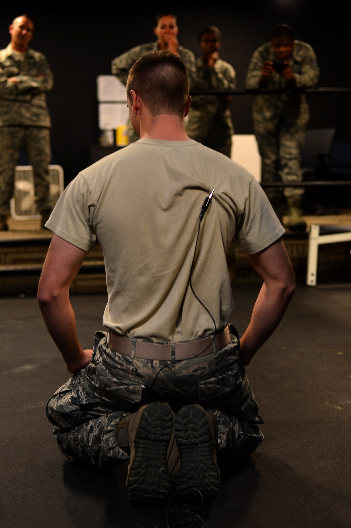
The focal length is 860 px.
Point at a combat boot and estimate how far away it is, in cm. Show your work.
Pixel: (147, 452)
Endpoints: (146, 504), (147, 405)
Size in the image = sqrt((147 - 146)^2 + (504 - 405)^2) = 99 px
Real size ≈ 24.4 cm
Depth = focal length * real size / size in the image = 860 * 24.4 / 99 = 212.0 cm
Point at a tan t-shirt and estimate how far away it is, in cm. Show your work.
Pixel: (166, 234)
Endpoints: (119, 152), (219, 327)
Size in the image = sqrt((219 - 119)^2 + (327 - 152)^2) = 202 px
Real size ≈ 52.6 cm
Depth = focal length * real size / size in the image = 860 * 52.6 / 202 = 223.9 cm
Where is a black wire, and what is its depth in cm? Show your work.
Pixel: (205, 309)
Endpoints: (166, 391), (202, 217)
Size in the image = sqrt((202 - 166)^2 + (391 - 217)^2) = 178 px
Real size ≈ 46.6 cm
Depth = focal length * real size / size in the image = 860 * 46.6 / 178 = 225.1 cm
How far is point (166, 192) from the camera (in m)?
2.222
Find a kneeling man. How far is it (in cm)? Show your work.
Pixel: (161, 298)
Endpoints: (158, 501), (167, 51)
Size in the image = sqrt((167 - 158)^2 + (501 - 51)^2) = 450 px
Real size ≈ 118.4 cm
Depth = focal length * real size / size in the image = 860 * 118.4 / 450 = 226.3 cm
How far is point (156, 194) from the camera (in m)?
2.227
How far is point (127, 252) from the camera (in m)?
2.251
